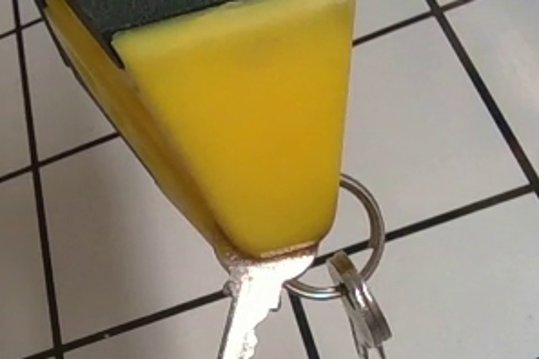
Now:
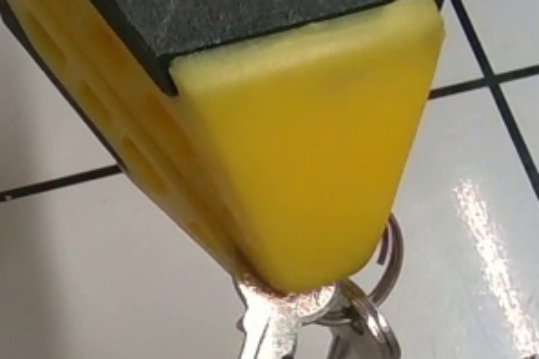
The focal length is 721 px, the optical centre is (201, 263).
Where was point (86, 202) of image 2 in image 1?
[169, 334]
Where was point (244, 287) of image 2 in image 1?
moved
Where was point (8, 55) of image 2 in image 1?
[106, 215]
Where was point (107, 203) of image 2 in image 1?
[187, 334]
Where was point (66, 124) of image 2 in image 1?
[152, 268]
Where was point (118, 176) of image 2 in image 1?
[196, 310]
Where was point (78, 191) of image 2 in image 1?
[163, 325]
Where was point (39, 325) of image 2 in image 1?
out of view
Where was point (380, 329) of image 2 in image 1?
moved
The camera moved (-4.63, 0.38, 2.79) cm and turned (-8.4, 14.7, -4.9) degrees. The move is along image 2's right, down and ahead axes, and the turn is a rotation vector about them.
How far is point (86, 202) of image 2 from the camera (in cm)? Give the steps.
In image 1: (169, 334)
Lens distortion: small
With the camera's turn undone = (169, 334) rotated by (8.4, -14.7, 4.9) degrees = (-24, 217)
Parallax in x = -24 - 86 = -110 px
Pixels from centre = -24 - 201 = -225 px
Depth = (focal length × move right - pixels from centre × move ahead) / parallax = (721 × (-4.63) - (-225) × 2.79) / (-110) = (-3338.23 - (-627.75)) / (-110) = -2710.48 / (-110) = 24.6 cm
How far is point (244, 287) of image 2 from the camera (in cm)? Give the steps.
In image 1: it moved, so can't triangulate
Depth ≈ 10.1 cm
